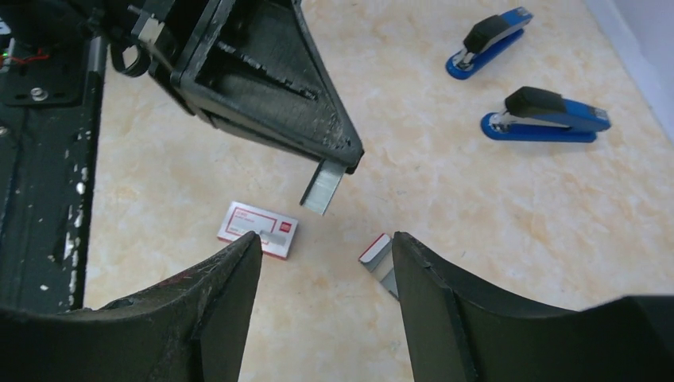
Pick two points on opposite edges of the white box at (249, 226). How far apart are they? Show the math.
Physical size ≈ 6.7 cm
Edge pixels: (224, 219), (291, 240)
Size in pixels = √((291 - 224)² + (240 - 219)²) = 70 px
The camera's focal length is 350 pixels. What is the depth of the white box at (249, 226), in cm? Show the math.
Distance from the camera = focal length · physical size / size in pixels = 350 · 6.7 / 70 = 33.5 cm
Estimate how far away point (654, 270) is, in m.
0.379
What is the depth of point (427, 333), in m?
0.096
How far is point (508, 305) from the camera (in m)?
0.070
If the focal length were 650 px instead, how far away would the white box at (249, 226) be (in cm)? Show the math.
Distance from the camera = focal length · physical size / size in pixels = 650 · 6.7 / 70 = 62.2 cm
